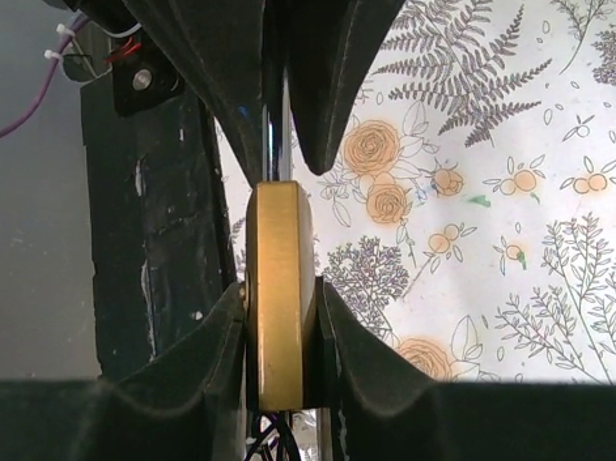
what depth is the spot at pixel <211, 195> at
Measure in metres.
0.389 m
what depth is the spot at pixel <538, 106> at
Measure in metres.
0.309 m
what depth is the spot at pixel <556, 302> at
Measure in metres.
0.281 m
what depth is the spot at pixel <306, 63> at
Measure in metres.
0.138 m
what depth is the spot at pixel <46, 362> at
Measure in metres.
0.415 m
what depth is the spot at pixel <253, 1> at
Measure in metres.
0.098 m
